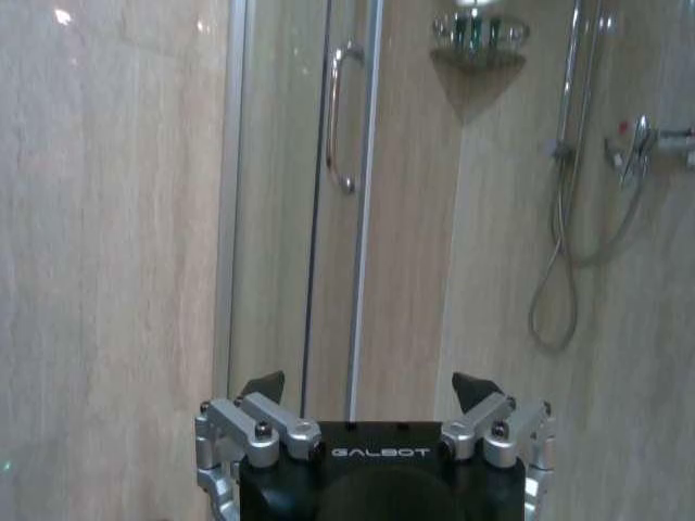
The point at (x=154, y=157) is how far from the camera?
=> 74.7 cm
